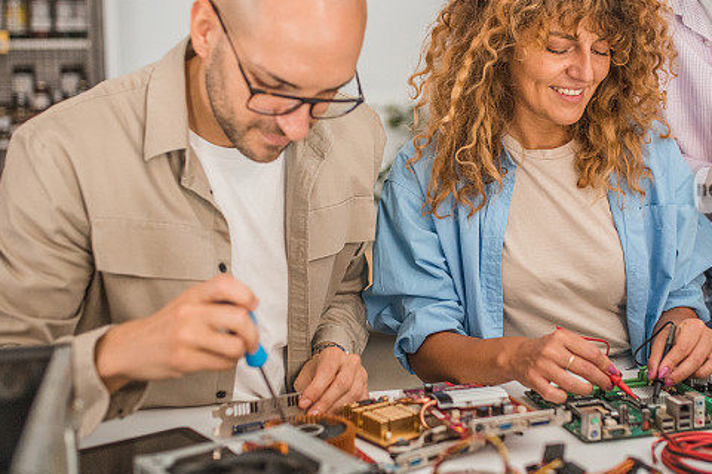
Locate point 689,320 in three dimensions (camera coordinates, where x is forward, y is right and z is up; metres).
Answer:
(1.52, 0.56, -0.14)

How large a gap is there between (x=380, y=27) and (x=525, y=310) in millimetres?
2699

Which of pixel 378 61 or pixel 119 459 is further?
pixel 378 61

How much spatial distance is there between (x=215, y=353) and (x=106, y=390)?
0.18 meters

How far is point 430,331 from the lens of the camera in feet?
5.61

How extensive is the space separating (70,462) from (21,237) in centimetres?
52

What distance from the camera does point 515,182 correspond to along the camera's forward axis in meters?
1.82

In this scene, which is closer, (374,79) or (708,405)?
(708,405)

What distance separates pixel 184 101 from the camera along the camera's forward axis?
61.3 inches

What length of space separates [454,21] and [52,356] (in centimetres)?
109

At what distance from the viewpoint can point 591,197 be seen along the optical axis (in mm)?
1799

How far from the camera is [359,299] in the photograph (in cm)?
185

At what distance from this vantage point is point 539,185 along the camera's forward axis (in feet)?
5.95

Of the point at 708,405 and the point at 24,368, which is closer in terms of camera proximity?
the point at 24,368

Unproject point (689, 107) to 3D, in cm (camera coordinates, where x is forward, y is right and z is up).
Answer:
(219, 81, 32)

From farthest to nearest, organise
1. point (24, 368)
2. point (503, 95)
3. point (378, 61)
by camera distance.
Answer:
point (378, 61), point (503, 95), point (24, 368)

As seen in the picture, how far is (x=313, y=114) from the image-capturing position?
54.4 inches

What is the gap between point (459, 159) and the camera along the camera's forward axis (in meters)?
1.78

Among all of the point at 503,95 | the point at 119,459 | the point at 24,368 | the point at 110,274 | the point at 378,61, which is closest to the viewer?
the point at 24,368

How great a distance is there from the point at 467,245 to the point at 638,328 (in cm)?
37

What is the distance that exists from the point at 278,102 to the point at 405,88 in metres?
2.97

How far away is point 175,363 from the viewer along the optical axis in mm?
1165

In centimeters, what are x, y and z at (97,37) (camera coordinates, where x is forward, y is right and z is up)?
(390, -107, 83)
